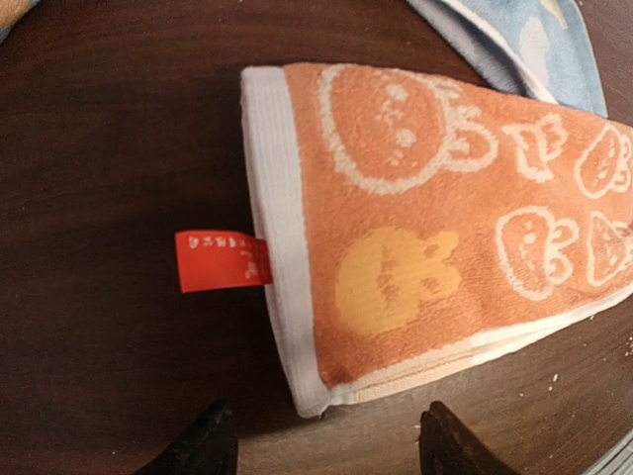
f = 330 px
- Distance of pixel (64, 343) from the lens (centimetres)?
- Close to 9.5 centimetres.
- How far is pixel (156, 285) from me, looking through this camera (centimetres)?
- 10.6 centimetres.
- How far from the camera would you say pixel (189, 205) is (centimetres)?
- Roughly 10.9 centimetres from the viewpoint.
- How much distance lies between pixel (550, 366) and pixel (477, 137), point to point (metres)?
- Close to 0.142 metres.
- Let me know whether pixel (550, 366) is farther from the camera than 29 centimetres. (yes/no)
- No.
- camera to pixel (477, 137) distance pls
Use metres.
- Approximately 0.109 metres.
